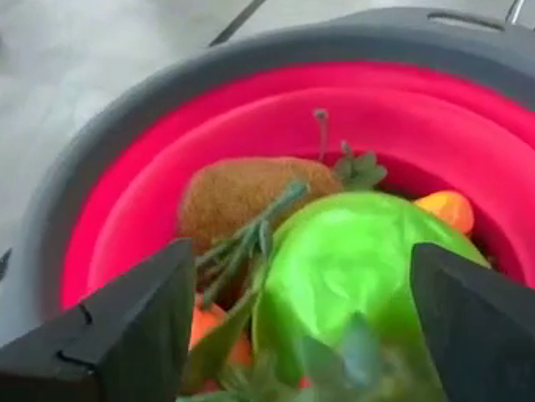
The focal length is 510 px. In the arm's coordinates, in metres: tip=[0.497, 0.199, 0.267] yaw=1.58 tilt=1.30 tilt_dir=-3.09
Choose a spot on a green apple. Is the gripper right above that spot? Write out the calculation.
Green apple: at (363, 277)
Going straight down, the gripper lands at: (316, 341)
Offset right in the image ≈ 0.014 m
Offset up in the image ≈ 0.015 m
Image right, in the arm's axes = (cos(yaw), sin(yaw)) = (cos(1.58), sin(1.58)) = (-0.009, 1.000)
Image up, in the arm's axes = (-sin(yaw), cos(yaw)) = (-1.000, -0.009)
Move = offset right × image right + offset up × image up = 0.014 × (-0.009, 1.000) + 0.015 × (-1.000, -0.009) = (-0.015, 0.014) m
Goal = tip + move = (0.497, 0.199) + (-0.015, 0.014) = (0.482, 0.213) m
Length of the move = √((-0.015)² + 0.014²) = 0.021 m
Lined up (within 0.02 m)? 0.021 ≥ 0.02, so no
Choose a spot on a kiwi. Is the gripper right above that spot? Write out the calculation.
Kiwi: at (247, 200)
Going straight down, the gripper lands at: (316, 341)
Offset right in the image ≈ -0.020 m
Offset up in the image ≈ 0.072 m
Image right, in the arm's axes = (cos(yaw), sin(yaw)) = (cos(1.58), sin(1.58)) = (-0.009, 1.000)
Image up, in the arm's axes = (-sin(yaw), cos(yaw)) = (-1.000, -0.009)
Move = offset right × image right + offset up × image up = -0.020 × (-0.009, 1.000) + 0.072 × (-1.000, -0.009) = (-0.072, -0.021) m
Goal = tip + move = (0.497, 0.199) + (-0.072, -0.021) = (0.425, 0.178) m
Length of the move = √((-0.072)² + (-0.021)²) = 0.075 m
Lined up (within 0.02 m)? 0.075 ≥ 0.02, so no
